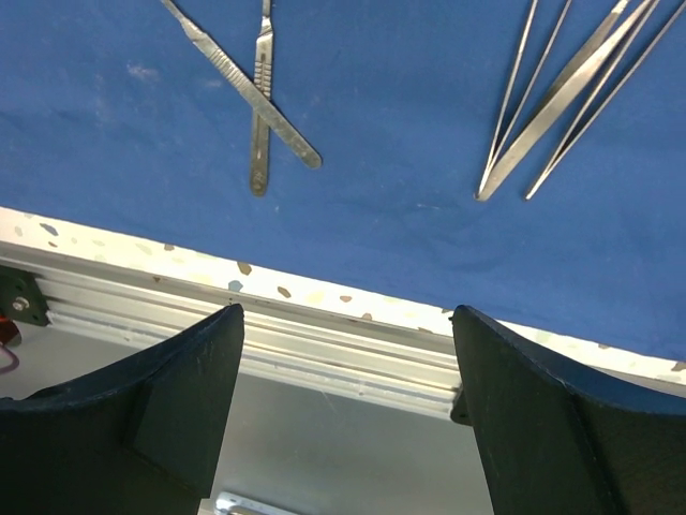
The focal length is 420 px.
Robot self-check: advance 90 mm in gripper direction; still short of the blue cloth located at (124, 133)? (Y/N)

Y

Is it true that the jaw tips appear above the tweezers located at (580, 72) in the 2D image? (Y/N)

N

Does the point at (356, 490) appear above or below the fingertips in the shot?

Below

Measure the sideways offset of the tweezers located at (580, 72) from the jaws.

Right 107 mm

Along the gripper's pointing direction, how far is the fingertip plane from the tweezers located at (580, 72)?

110 mm

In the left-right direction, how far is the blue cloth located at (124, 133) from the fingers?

Left 146 mm

